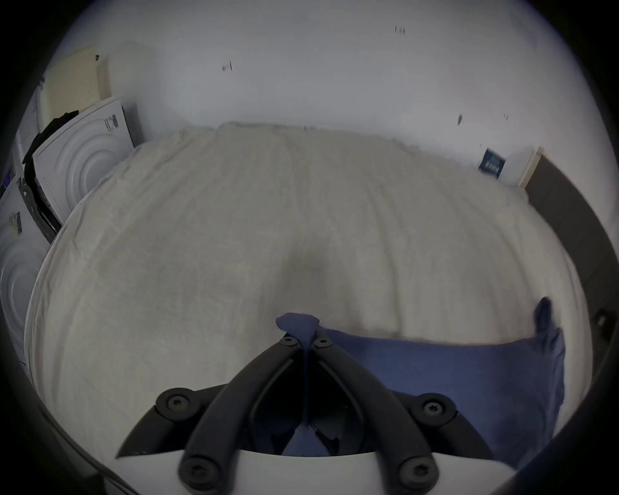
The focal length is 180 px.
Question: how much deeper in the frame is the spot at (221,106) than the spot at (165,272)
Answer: roughly 41cm

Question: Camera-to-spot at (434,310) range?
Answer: roughly 16cm

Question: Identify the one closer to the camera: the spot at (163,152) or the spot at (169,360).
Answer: the spot at (169,360)

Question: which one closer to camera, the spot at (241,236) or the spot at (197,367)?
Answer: the spot at (197,367)

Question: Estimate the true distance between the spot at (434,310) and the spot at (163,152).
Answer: roughly 76cm

